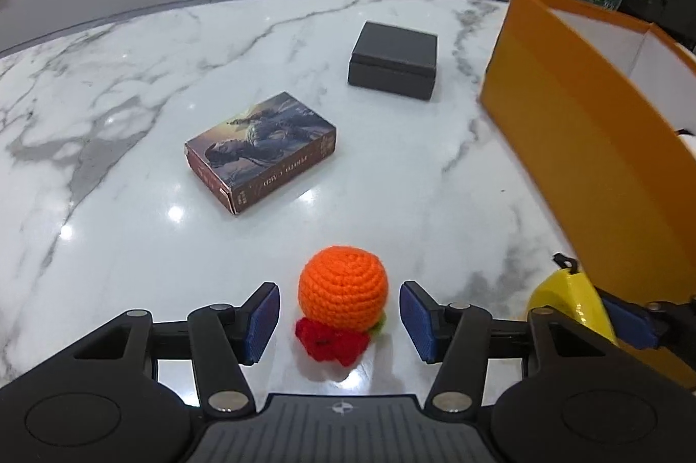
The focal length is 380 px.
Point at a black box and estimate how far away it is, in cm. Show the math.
Location: (394, 60)
Edge pixels: (352, 51), (436, 69)
Size in pixels = sqrt((436 - 352)^2 + (69 - 51)^2) = 86 px
Real size ≈ 7.0 cm
Depth = focal length * real size / size in pixels = 380 * 7.0 / 86 = 30.9 cm
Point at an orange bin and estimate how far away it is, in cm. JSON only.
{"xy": [596, 145], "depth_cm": 19.7}
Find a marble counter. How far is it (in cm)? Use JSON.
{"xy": [137, 145], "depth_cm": 26.1}
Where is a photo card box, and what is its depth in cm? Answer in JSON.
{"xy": [262, 150], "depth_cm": 23.2}
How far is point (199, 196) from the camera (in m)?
0.235
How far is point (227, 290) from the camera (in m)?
0.197
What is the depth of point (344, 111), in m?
0.299
